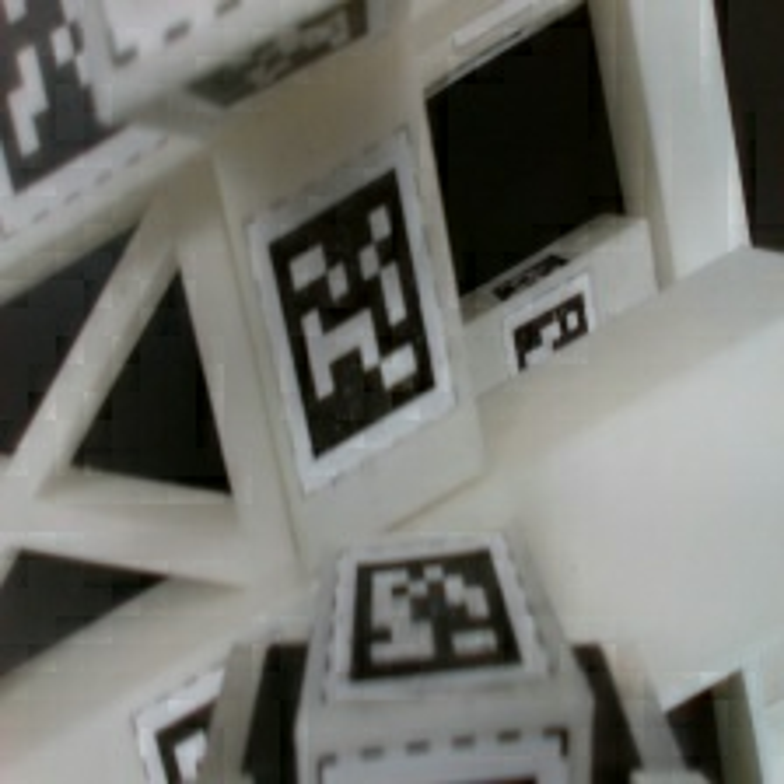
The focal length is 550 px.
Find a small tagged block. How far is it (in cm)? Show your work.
Position in the image: (432, 659)
Edge pixels: (309, 659), (572, 659)
Apparent size = 572 − 309 = 263 px
Real size ≈ 2.8 cm
Depth = focal length × real size ÷ apparent size = 550 × 2.8 ÷ 263 = 5.9 cm
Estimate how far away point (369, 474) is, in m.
0.08
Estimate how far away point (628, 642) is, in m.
0.09
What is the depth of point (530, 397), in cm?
9.7
